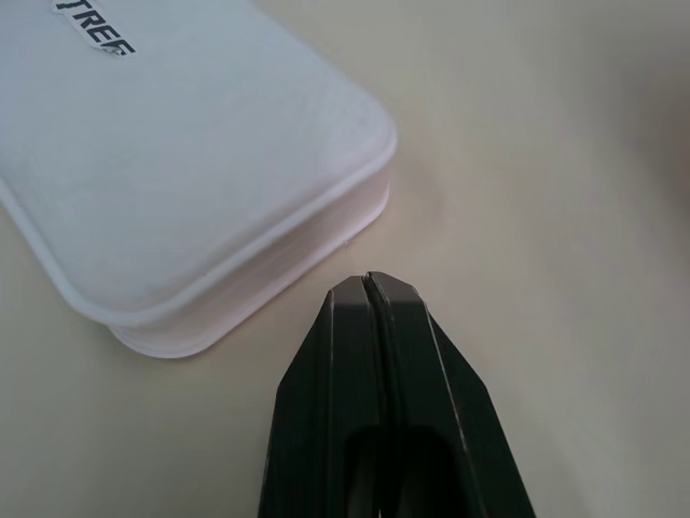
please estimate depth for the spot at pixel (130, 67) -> ~11.0 centimetres
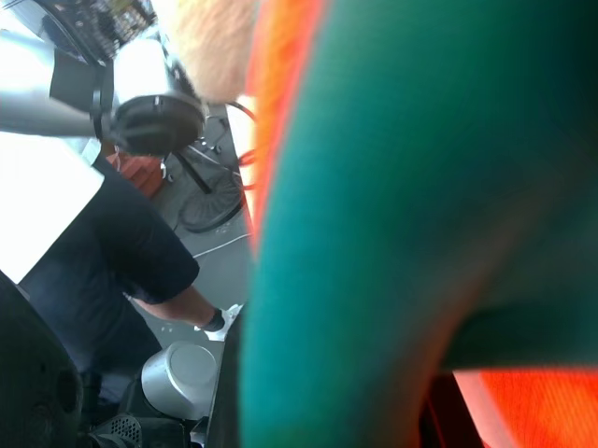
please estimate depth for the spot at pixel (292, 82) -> ~7.1 centimetres
